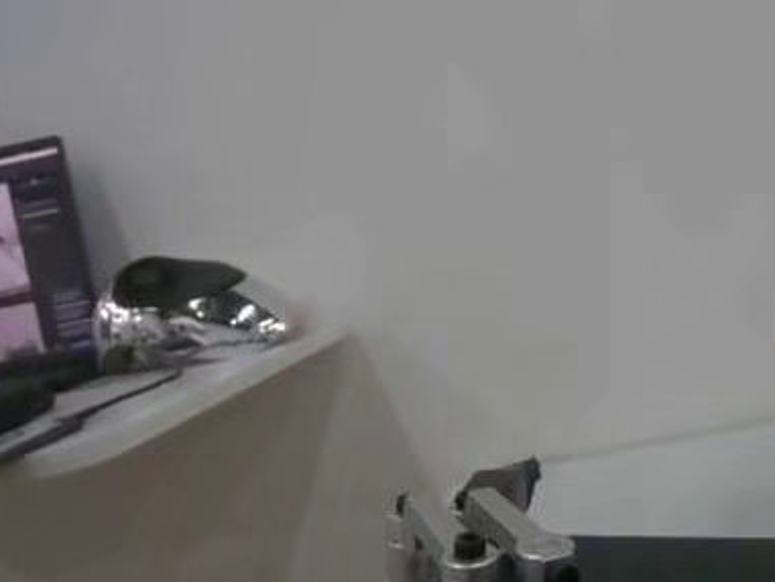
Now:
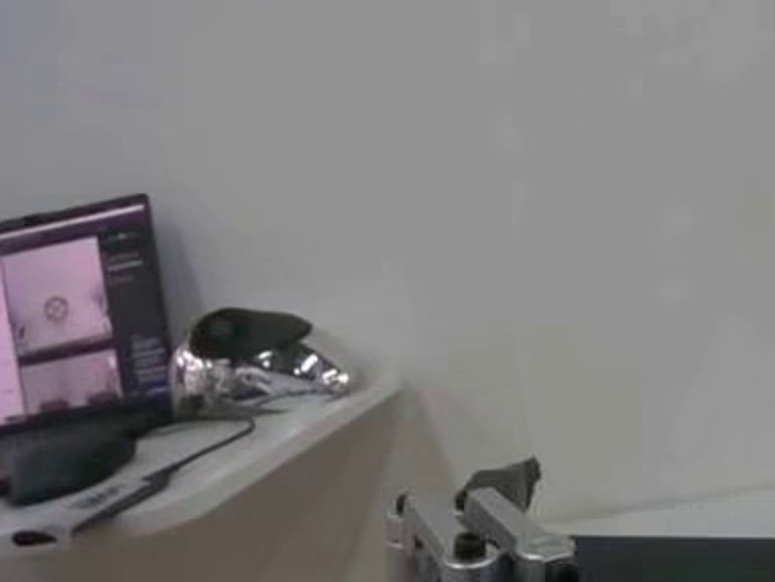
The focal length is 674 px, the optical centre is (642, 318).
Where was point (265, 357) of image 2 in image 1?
[196, 305]
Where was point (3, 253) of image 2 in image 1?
out of view
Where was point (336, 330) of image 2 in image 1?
[272, 279]
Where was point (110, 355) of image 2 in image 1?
[30, 307]
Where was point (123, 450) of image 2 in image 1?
[39, 400]
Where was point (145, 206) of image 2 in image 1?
[59, 150]
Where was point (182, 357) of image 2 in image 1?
[105, 308]
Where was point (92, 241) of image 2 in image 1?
[3, 187]
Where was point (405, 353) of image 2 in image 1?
[346, 301]
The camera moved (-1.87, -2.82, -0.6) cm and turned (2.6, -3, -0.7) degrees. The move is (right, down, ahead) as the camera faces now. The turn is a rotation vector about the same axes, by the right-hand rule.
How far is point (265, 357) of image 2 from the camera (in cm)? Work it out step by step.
Match in image 1: (196, 305)
Lens distortion: small
With the camera's turn undone = (196, 305) rotated by (-2.6, 3, 0.7) degrees = (245, 330)
Disparity in y = 330 − 357 = -27 px
Pixels from centre = 330 − 318 = 12 px
Depth = (focal length × move down − pixels from centre × move ahead) ÷ disparity = (674 × (-2.82) − 12 × (-0.6)) ÷ (-27) = (-1900.68 − (-7.2)) ÷ (-27) = -1893.48 ÷ (-27) = 70.1 cm
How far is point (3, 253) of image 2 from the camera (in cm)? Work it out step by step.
Match in image 1: out of view, so can't triangulate
Estimated depth ≈ 78.2 cm
